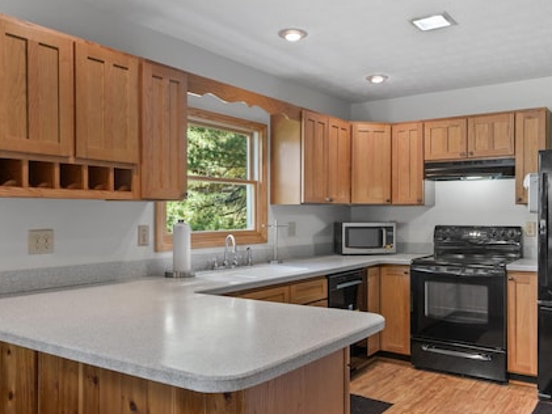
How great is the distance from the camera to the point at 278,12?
284 centimetres

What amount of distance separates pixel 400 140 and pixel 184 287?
2675 millimetres

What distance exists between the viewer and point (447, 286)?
12.6 feet

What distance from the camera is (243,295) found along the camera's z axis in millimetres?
2936

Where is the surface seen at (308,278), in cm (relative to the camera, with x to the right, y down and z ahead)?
(23, 48, 343)

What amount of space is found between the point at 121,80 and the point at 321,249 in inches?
104

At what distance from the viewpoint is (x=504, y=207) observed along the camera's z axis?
4245mm

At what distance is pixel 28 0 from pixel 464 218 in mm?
3631

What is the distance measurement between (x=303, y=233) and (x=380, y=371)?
1335 mm

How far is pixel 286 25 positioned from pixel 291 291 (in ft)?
5.39

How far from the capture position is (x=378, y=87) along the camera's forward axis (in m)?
4.48

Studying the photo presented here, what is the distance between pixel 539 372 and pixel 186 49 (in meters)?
3.23

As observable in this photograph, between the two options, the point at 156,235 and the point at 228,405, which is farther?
the point at 156,235

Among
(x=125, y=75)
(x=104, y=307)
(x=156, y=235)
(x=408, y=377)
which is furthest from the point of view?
(x=408, y=377)

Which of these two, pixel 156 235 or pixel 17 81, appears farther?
pixel 156 235

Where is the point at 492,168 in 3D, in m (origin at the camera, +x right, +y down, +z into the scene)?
(1.79, -0.32, 4.06)

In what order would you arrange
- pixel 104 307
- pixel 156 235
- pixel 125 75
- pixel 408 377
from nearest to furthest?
pixel 104 307 → pixel 125 75 → pixel 156 235 → pixel 408 377

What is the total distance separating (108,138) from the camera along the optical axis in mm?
2545

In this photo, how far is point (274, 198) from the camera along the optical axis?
4.18 metres

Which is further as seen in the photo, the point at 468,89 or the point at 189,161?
the point at 468,89

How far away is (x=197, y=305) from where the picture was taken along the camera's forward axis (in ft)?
7.19

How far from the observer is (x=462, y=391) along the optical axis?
3522mm

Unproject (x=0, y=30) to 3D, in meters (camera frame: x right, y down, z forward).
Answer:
(-1.11, -0.72, 2.17)
